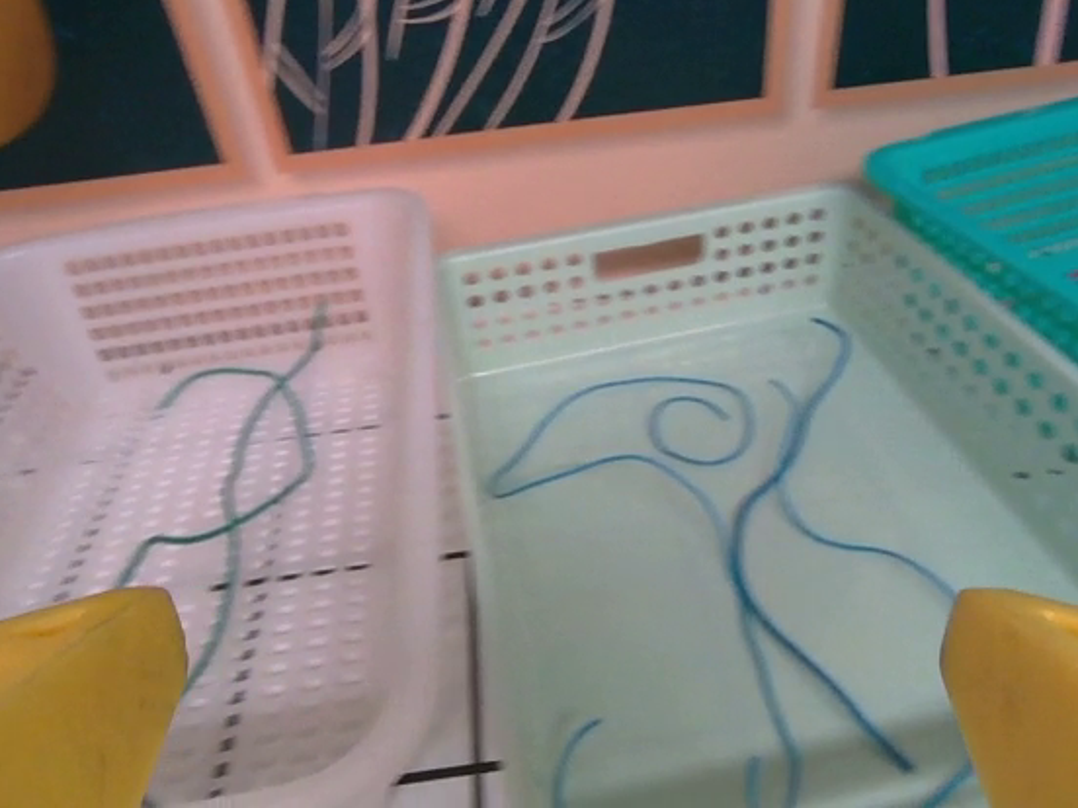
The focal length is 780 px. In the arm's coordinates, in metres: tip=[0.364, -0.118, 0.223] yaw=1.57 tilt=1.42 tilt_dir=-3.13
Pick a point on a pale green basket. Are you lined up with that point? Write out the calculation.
Pale green basket: at (653, 262)
Spot straight below the gripper: below the picture
Offset right in the picture ≈ 0.046 m
Offset up in the picture ≈ 0.341 m
Picture right, in the arm's axes = (cos(yaw), sin(yaw)) = (cos(1.57), sin(1.57)) = (0.001, 1.000)
Picture up, in the arm's axes = (-sin(yaw), cos(yaw)) = (-1.000, 0.001)
Move = offset right · picture right + offset up · picture up = 0.046 · (0.001, 1.000) + 0.341 · (-1.000, 0.001) = (-0.341, 0.046) m
Target = tip + move = (0.364, -0.118) + (-0.341, 0.046) = (0.023, -0.072) m
Length of the move = √((-0.341)² + 0.046²) = 0.344 m
Lined up (within 0.02 m)? 0.344 ≥ 0.02, so no
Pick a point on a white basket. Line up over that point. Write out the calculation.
White basket: at (223, 262)
Spot straight below the gripper: below the picture
Offset right in the picture ≈ -0.205 m
Offset up in the picture ≈ 0.339 m
Picture right, in the arm's axes = (cos(yaw), sin(yaw)) = (cos(1.57), sin(1.57)) = (0.001, 1.000)
Picture up, in the arm's axes = (-sin(yaw), cos(yaw)) = (-1.000, 0.001)
Move = offset right · picture right + offset up · picture up = -0.205 · (0.001, 1.000) + 0.339 · (-1.000, 0.001) = (-0.339, -0.205) m
Target = tip + move = (0.364, -0.118) + (-0.339, -0.205) = (0.025, -0.323) m
Length of the move = √((-0.339)² + (-0.205)²) = 0.396 m
Already lined up (within 0.02 m)? 0.396 ≥ 0.02, so no
